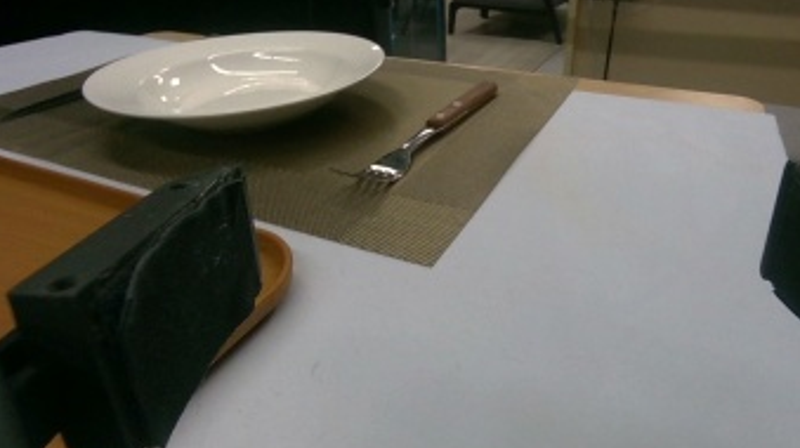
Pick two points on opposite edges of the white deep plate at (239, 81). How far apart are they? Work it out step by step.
Real size ~ 18.8 cm
Edges: (86, 95), (370, 71)
Apparent size = sqrt((370 - 86)**2 + (95 - 71)**2) = 285 px
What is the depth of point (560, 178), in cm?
30.8
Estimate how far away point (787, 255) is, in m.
0.084
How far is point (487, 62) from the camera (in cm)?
289.5
